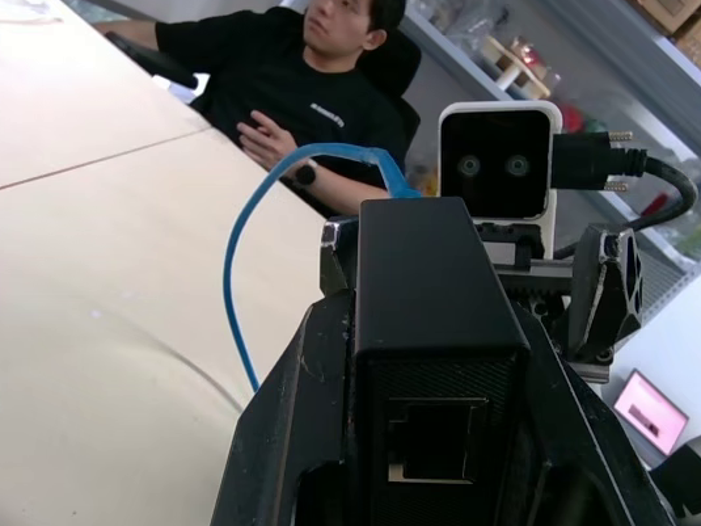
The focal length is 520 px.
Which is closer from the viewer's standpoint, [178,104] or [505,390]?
[505,390]

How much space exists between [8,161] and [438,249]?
1.256 ft

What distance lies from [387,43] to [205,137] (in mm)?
460

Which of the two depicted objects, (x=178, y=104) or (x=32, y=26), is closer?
(x=32, y=26)

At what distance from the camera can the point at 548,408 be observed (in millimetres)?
60

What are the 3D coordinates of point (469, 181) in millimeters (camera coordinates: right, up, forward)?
(46, 32, 203)

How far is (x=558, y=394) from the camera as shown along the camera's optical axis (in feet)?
0.204

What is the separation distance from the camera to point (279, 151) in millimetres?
901

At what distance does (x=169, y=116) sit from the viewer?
2.285 feet

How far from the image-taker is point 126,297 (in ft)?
1.086

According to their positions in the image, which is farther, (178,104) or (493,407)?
(178,104)

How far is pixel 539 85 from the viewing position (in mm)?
1535

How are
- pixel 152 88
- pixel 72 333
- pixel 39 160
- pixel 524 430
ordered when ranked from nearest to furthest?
pixel 524 430, pixel 72 333, pixel 39 160, pixel 152 88

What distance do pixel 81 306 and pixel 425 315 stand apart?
11.24 inches

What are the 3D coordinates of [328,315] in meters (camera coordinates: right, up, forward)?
(-0.003, -0.008, 0.078)

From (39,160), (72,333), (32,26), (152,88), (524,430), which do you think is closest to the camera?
(524,430)

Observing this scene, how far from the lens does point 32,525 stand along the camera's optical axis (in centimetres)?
19.4

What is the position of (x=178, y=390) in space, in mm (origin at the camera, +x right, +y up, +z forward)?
(-98, -73, 297)

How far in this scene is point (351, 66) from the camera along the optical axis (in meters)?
1.018

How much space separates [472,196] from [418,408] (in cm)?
15.3

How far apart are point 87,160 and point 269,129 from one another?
0.509 m

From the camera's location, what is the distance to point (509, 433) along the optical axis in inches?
2.55
